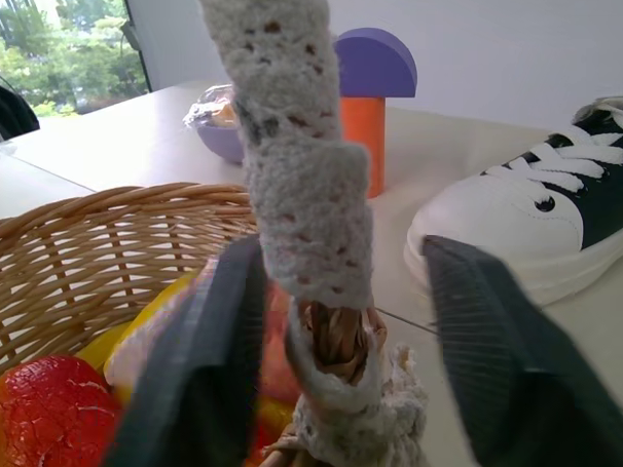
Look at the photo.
- nearest pick (the spot at column 134, row 195, the spot at column 307, row 170): the spot at column 307, row 170
- farther one between the spot at column 12, row 451 and the spot at column 308, row 273: the spot at column 12, row 451
- sensor-to-spot at column 280, row 160 distance: 2.5 inches
- the spot at column 57, row 156 distance to camera: 21.6 inches
